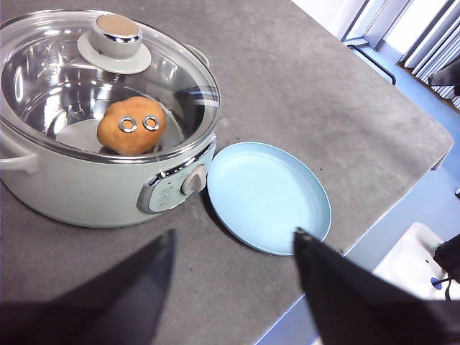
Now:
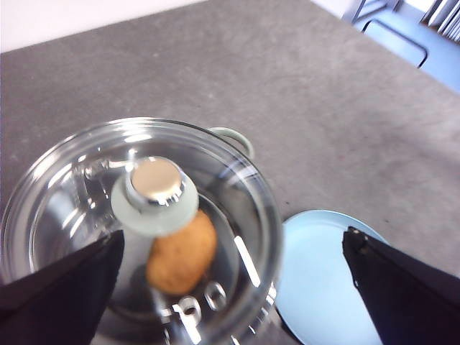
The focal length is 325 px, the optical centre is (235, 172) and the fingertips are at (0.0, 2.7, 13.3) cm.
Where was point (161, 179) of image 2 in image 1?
[122, 30]
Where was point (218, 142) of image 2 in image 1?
[179, 50]
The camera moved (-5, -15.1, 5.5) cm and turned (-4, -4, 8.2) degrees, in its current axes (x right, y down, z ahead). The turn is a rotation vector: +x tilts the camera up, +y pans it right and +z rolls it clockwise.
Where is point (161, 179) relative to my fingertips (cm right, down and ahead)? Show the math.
Match in image 1: (122, 30)
Lens distortion: small
Without the rotation = (122, 30) rotated by (4, 4, -8.2) degrees = (123, 22)
Disparity in y = 22 - 179 = -157 px
Pixels from centre = 22 - 172 = -150 px
Depth = (focal length * move down - pixels from centre * move ahead) / disparity = (325 * (-15.1) - (-150) * 5.5) / (-157) = (-4907.5 - (-825)) / (-157) = -4082.5 / (-157) = 26.0 cm
Right of the camera = (x - centre x) * depth / focal length = (161 - 235) * 26.0 / 325 = -5.9 cm
Down from the camera = (y - centre y) * depth / focal length = (179 - 172) * 26.0 / 325 = 0.6 cm
From the fingertips = (right, down, depth) - fingertips = (-5.9, 0.6, 26.0) - (0.0, 2.7, 13.3) = (-5.9, -2.1, 12.7) cm
Between the fingers? no
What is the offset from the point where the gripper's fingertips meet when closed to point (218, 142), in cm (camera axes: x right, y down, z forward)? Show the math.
Match in image 1: (179, 50)
Lens distortion: small
Without the rotation = (179, 50) rotated by (4, 4, -8.2) degrees = (182, 33)
Disparity in y = 33 - 142 = -109 px
Pixels from centre = 33 - 172 = -139 px
Depth = (focal length * move down - pixels from centre * move ahead) / disparity = (325 * (-15.1) - (-139) * 5.5) / (-109) = (-4907.5 - (-764.5)) / (-109) = -4143 / (-109) = 38.0 cm
Right of the camera = (x - centre x) * depth / focal length = (218 - 235) * 38.0 / 325 = -2.0 cm
Down from the camera = (y - centre y) * depth / focal length = (142 - 172) * 38.0 / 325 = -3.5 cm
From the fingertips = (right, down, depth) - fingertips = (-2.0, -3.5, 38.0) - (0.0, 2.7, 13.3) = (-2.0, -6.2, 24.7) cm
Between the fingers? no
